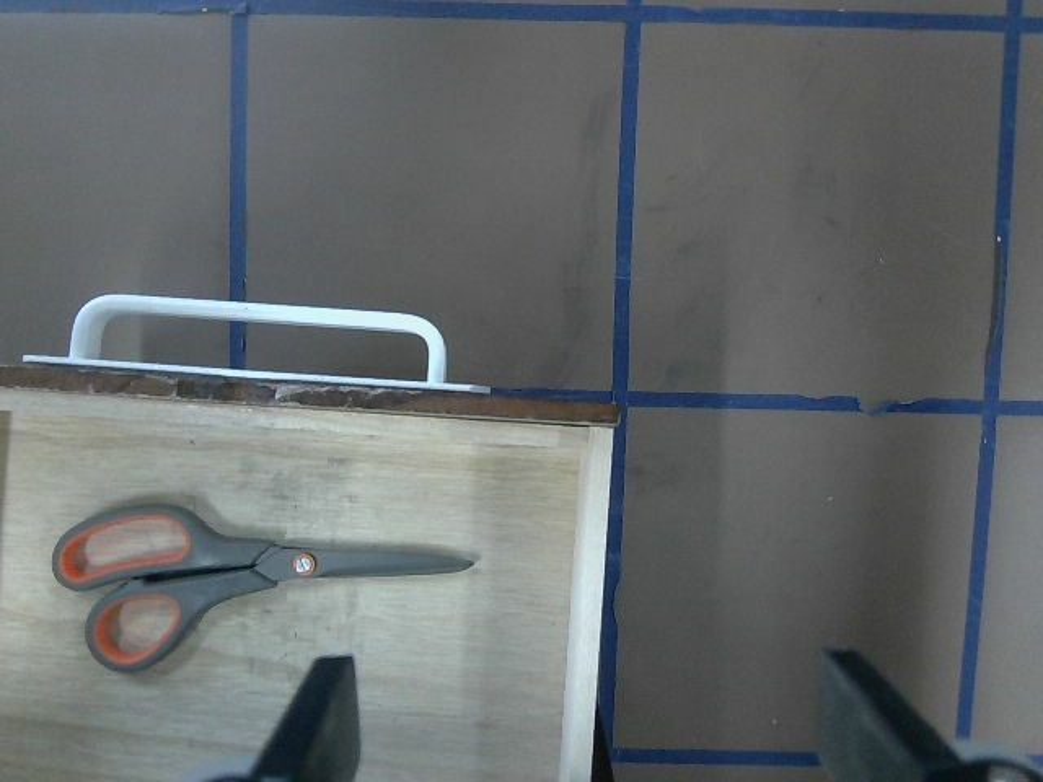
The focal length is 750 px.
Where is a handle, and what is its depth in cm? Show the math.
Position in the image: (136, 541)
Opposite edges: (153, 505), (163, 573)
Apparent size = sqrt((163 - 153)^2 + (573 - 505)^2) = 69 px
Actual size ≈ 3.2 cm
Depth = focal length * actual size / apparent size = 750 * 3.2 / 69 = 34.8 cm
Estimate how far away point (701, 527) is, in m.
0.488
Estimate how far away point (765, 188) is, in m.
0.472
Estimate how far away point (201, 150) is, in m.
0.470
